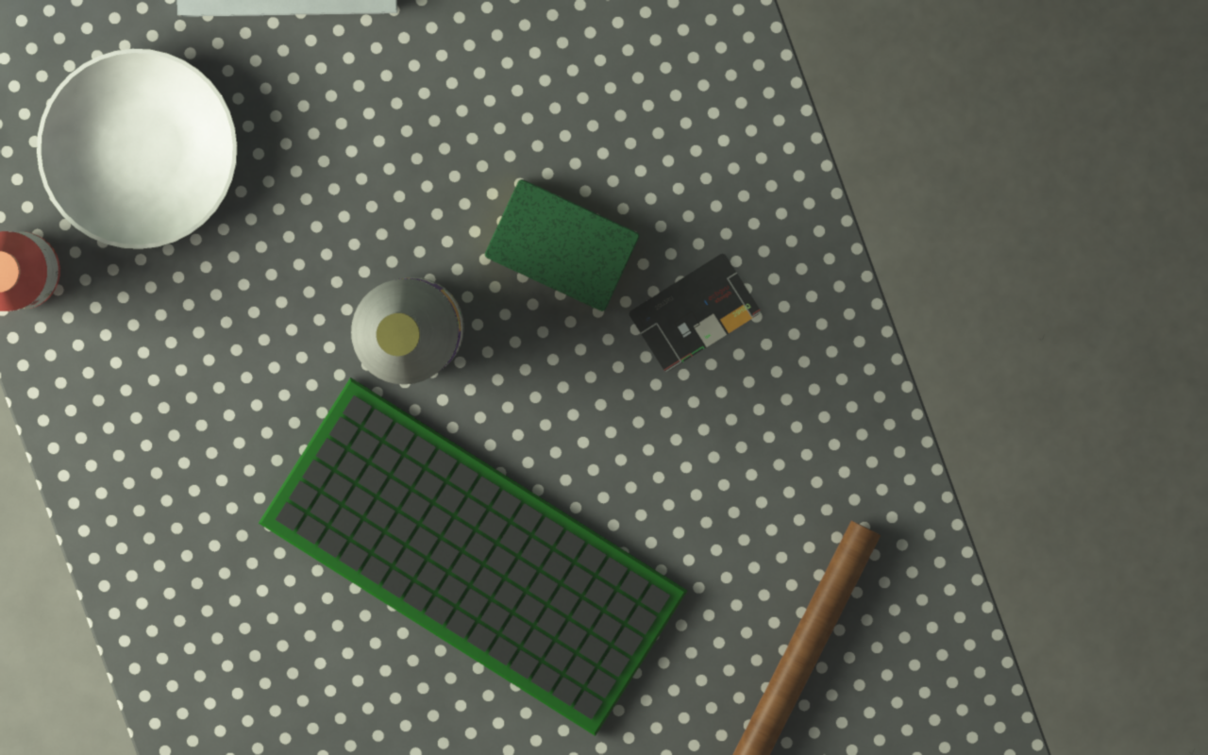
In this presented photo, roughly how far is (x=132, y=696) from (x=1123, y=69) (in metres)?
1.17

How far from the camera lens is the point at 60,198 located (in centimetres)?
384.0

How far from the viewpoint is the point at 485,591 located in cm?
386.2

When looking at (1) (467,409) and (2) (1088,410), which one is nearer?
(1) (467,409)

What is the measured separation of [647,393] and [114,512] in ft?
1.36

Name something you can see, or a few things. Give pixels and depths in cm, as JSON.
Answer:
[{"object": "sponge", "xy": [562, 244], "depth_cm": 384.7}, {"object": "card", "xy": [695, 312], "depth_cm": 387.3}]

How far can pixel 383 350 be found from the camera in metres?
3.57

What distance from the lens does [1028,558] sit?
4550 millimetres

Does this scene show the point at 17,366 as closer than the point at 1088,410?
Yes

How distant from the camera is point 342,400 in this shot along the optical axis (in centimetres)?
386.1

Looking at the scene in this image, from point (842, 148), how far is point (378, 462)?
0.82m

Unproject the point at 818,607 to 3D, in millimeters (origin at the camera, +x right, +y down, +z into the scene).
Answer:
(161, 173, 3855)

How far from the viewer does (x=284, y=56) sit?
3869 millimetres

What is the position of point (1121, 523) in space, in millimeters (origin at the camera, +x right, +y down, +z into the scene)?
(459, 129, 4549)

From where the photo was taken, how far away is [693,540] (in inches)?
152.68

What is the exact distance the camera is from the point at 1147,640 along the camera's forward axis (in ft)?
14.94

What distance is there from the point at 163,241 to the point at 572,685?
1.489ft
